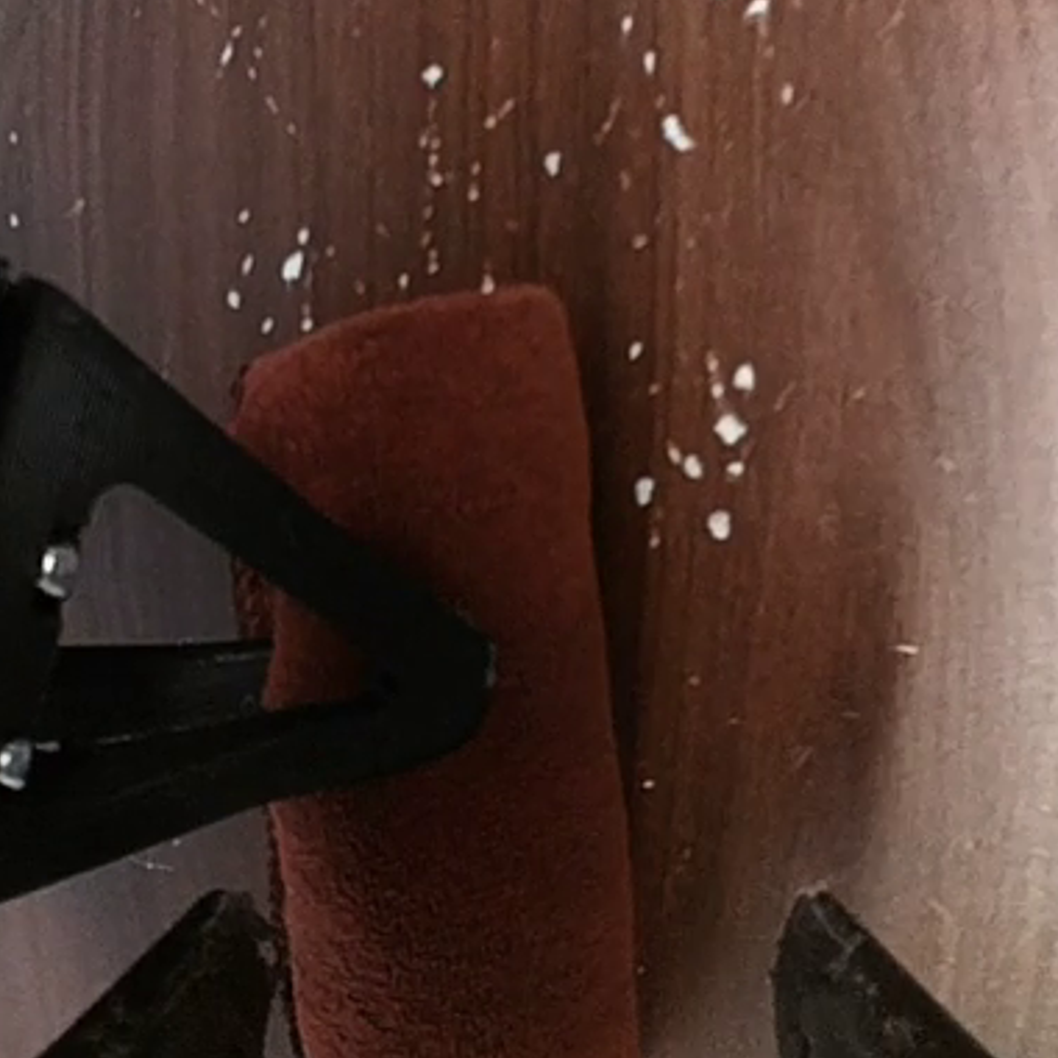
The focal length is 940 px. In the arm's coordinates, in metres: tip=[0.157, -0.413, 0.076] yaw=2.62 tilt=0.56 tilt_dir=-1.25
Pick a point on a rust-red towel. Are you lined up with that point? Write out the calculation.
Rust-red towel: at (427, 435)
Spot straight below the gripper: (675, 755)
Gap right in the image ≈ -0.026 m
Gap up in the image ≈ 0.054 m
Image right, in the arm's axes = (cos(yaw), sin(yaw)) = (cos(2.62), sin(2.62)) = (-0.867, 0.498)
Image up, in the arm's axes = (-sin(yaw), cos(yaw)) = (-0.498, -0.867)
Move = gap right × image right + gap up × image up = -0.026 × (-0.867, 0.498) + 0.054 × (-0.498, -0.867) = (-0.004, -0.060) m
Target = tip + move = (0.157, -0.413) + (-0.004, -0.060) = (0.153, -0.473) m
Distance to move = √((-0.004)² + (-0.060)²) = 0.060 m
Lined up (within 0.02 m)? 0.060 ≥ 0.02, so no
